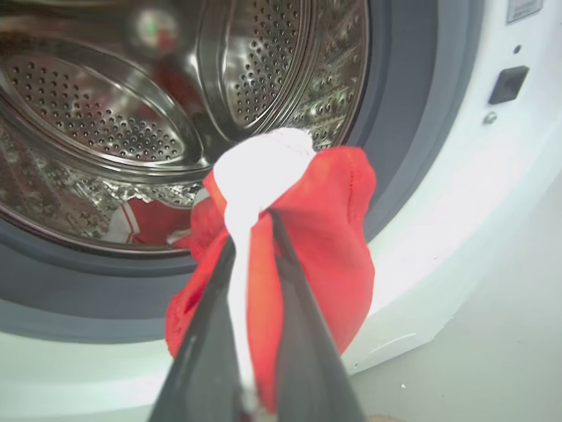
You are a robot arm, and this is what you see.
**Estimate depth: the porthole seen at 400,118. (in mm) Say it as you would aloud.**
One hundred ninety-six millimetres.

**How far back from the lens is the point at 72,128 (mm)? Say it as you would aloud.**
Four hundred sixty-five millimetres.

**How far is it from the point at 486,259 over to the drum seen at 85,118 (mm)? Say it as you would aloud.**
Six hundred eleven millimetres.

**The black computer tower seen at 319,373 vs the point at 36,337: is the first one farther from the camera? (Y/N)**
Not visible.

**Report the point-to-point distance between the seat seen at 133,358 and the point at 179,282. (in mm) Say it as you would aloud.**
Seat not found.

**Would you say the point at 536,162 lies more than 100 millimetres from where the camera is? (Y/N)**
Y.

